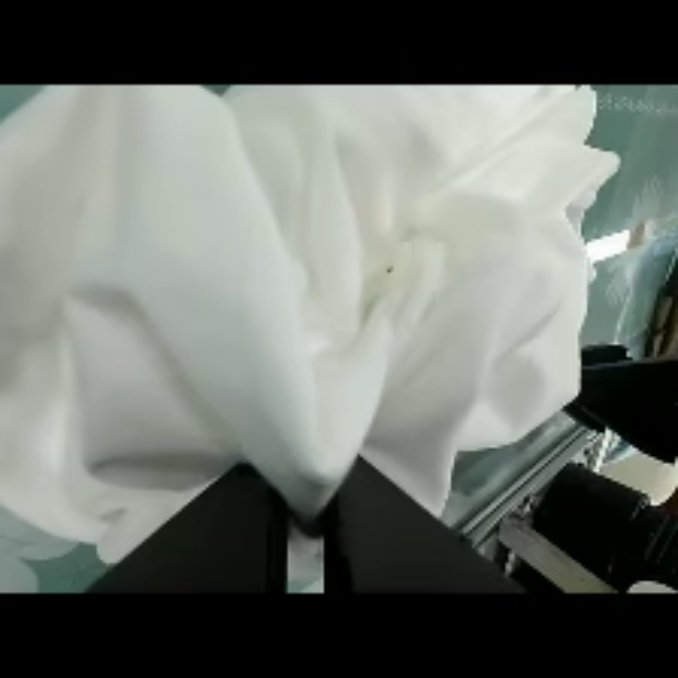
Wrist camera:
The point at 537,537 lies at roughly 58.0cm from the camera.
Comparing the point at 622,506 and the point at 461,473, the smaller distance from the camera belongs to the point at 461,473.
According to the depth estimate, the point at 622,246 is 61.2cm from the camera.
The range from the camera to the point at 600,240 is 56.0cm.
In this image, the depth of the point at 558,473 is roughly 64.7cm.
